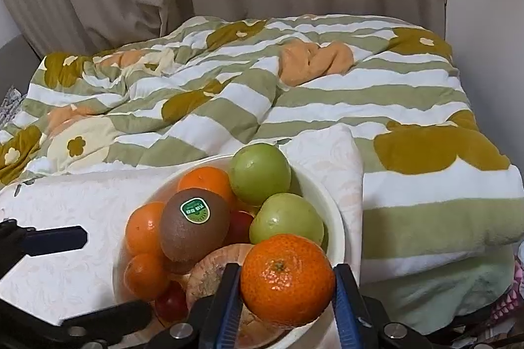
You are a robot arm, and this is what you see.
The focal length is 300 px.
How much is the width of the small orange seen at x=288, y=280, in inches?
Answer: 1.3 inches
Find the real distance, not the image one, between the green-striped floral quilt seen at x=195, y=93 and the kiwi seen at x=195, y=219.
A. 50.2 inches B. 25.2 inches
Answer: B
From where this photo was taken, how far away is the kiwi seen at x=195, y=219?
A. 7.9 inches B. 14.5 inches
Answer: A
